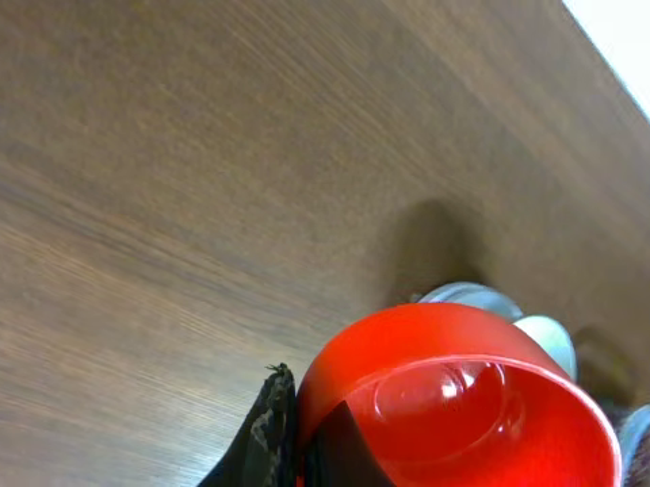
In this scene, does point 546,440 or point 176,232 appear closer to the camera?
point 546,440

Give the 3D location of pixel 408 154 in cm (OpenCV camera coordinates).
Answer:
(7.0, -7.5, 37.6)

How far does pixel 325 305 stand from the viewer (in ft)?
1.153

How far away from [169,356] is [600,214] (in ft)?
1.598

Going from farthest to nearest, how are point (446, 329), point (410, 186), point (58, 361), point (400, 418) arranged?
point (410, 186), point (58, 361), point (400, 418), point (446, 329)

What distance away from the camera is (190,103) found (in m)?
0.288

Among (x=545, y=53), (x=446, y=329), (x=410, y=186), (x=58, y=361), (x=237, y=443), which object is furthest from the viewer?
(x=545, y=53)

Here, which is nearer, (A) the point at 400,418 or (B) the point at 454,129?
(A) the point at 400,418

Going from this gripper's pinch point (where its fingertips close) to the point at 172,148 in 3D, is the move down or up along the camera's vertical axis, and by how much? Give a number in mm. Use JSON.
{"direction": "up", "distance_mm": 97}

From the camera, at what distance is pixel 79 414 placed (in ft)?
0.899

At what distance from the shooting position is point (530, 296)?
0.467 meters

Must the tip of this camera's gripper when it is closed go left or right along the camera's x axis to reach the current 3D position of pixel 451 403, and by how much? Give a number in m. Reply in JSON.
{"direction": "right", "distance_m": 0.036}

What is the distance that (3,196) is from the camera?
0.244 meters

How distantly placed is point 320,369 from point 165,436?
266 millimetres

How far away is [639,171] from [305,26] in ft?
1.501

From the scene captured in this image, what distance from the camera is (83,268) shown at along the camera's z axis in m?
0.267

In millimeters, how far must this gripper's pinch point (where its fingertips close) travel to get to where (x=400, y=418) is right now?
30

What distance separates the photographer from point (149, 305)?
0.288 meters

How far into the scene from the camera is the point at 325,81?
0.333 meters

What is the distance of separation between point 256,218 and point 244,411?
0.146 m

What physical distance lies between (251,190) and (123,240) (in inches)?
3.61

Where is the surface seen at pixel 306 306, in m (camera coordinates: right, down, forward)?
(-0.015, 0.049, 0.344)

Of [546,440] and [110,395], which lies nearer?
[546,440]

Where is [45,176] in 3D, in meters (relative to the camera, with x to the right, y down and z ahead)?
(-0.166, -0.040, 0.253)

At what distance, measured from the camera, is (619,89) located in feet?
1.656

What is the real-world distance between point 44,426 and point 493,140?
0.425 metres

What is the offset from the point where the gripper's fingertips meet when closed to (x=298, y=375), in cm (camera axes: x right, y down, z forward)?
(-1.7, 7.0, 25.2)
